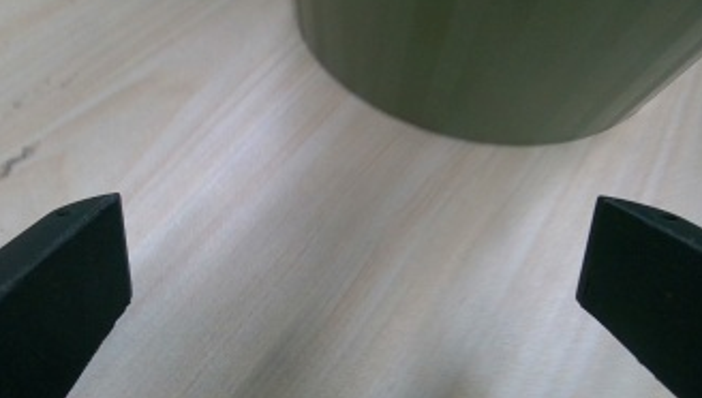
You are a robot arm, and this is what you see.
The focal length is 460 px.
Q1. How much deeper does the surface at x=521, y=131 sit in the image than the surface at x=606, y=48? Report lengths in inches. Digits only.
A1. 1.4

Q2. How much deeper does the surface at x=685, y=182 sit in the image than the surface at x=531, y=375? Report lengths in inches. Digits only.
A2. 1.4

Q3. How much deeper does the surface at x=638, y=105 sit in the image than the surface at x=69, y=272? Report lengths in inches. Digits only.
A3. 4.1

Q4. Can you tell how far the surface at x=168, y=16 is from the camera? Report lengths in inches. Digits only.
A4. 7.5

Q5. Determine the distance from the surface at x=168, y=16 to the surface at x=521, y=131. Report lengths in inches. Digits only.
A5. 5.9

